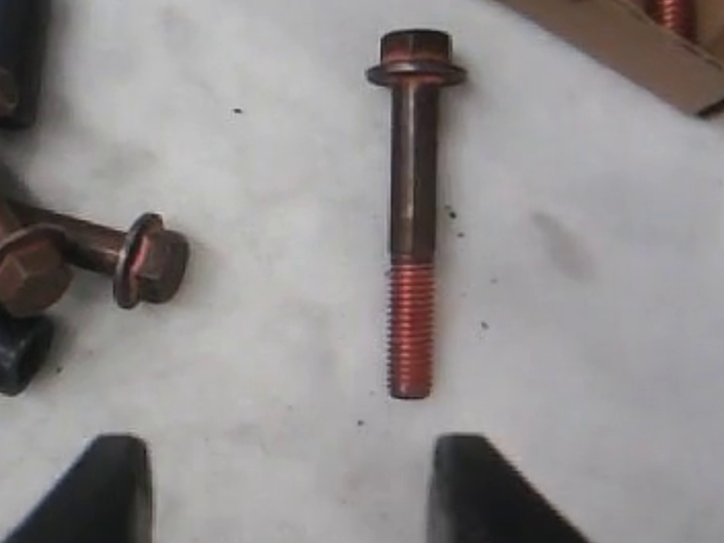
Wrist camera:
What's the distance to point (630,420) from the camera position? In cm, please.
21.0
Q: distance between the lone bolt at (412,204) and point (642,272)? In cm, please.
5.0
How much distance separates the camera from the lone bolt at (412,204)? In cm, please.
20.4
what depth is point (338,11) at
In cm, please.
21.6
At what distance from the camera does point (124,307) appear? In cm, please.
20.3
